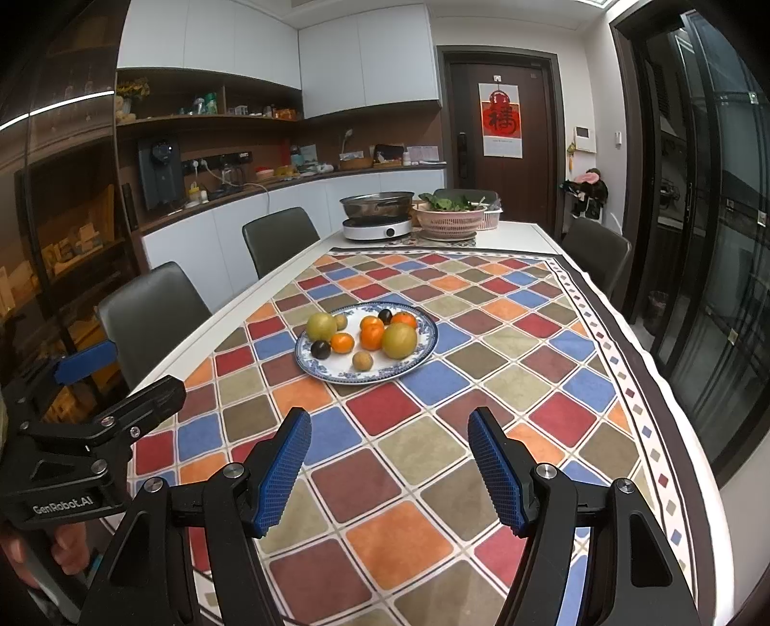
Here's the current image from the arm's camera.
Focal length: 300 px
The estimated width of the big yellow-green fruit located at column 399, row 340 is 4.7 centimetres.
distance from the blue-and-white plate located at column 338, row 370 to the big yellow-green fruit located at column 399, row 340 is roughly 9.3 centimetres
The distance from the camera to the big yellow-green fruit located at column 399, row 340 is 39.3 centimetres.
